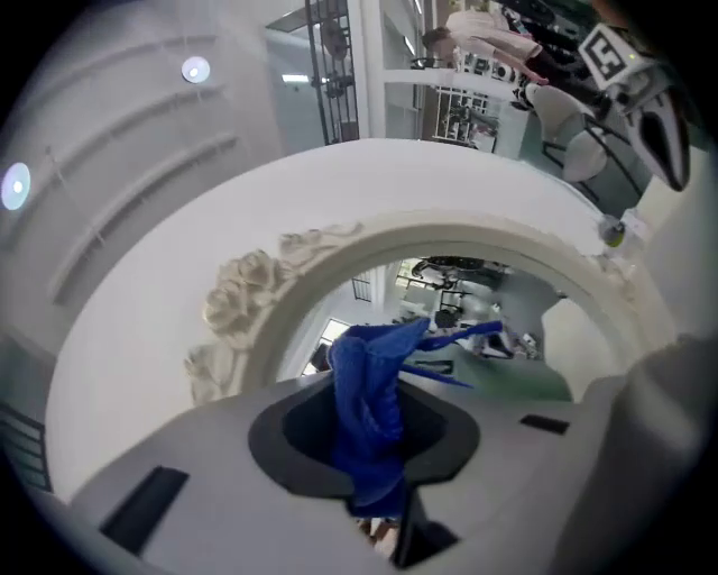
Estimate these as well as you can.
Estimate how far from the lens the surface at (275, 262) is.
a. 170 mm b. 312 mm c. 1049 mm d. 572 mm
a
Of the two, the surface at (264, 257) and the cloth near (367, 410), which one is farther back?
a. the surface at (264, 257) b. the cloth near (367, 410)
a
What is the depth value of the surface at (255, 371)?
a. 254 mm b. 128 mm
b
